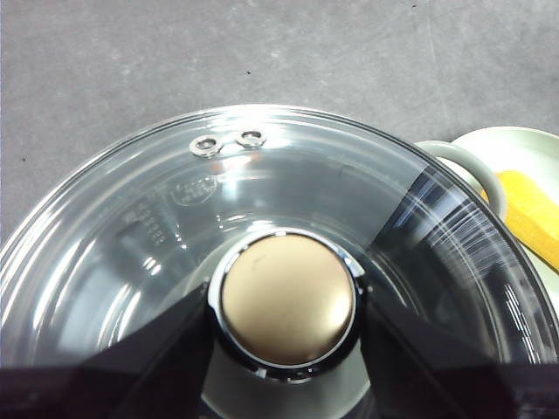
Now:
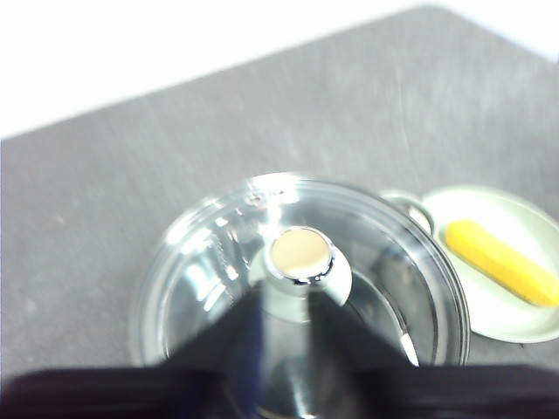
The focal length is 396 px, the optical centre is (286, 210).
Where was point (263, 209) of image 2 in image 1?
[219, 161]
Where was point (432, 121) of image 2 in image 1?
[469, 21]
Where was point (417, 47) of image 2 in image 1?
out of view
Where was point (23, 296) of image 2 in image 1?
out of view
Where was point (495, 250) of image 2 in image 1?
[549, 219]
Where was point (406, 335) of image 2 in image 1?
hidden
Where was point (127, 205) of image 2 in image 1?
[30, 119]
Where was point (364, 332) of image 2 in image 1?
on the gripper
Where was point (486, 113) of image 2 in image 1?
[537, 16]
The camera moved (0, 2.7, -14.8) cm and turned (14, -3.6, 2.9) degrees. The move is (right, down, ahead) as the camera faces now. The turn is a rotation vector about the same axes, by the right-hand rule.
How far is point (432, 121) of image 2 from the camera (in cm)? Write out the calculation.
Same point in image 1: (469, 21)
Lens distortion: small
Corrected for the turn = (469, 21) rotated by (-14, 3.6, -2.9) degrees = (476, 117)
Parallax in x = 476 − 432 = 44 px
Pixels from centre = 476 − 286 = 190 px
Depth = (focal length × move right − pixels from centre × move ahead) / parallax = (396 × 0 − 190 × (-14.8)) / 44 = (0 − (-2812)) / 44 = 2812 / 44 = 63.9 cm
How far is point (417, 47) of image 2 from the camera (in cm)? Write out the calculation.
Same point in image 1: out of view, so can't triangulate
Depth by eye ≈ 79.2 cm
